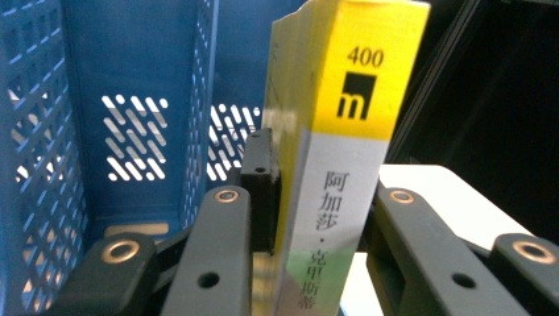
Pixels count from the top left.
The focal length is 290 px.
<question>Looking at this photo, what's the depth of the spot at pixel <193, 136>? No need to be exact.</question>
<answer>around 0.20 meters</answer>
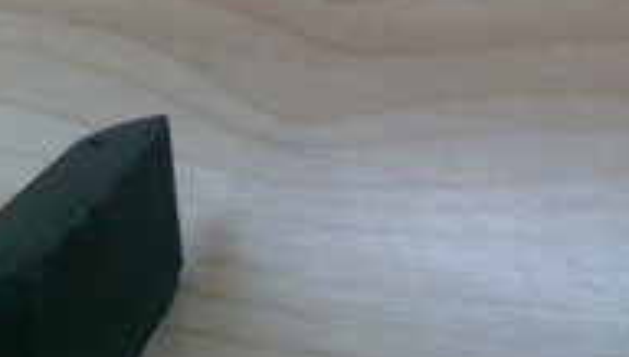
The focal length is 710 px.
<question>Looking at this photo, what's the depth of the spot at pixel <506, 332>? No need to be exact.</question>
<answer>around 0.10 meters</answer>
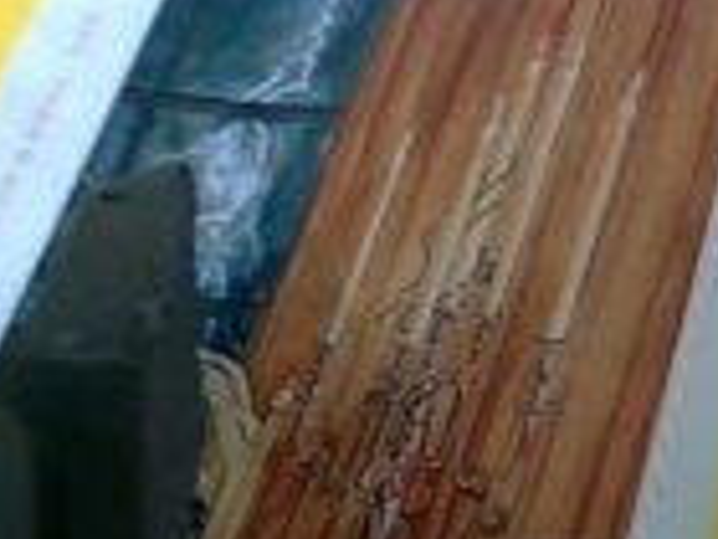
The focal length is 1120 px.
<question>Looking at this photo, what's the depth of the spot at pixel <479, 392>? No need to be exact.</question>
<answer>around 0.08 meters</answer>
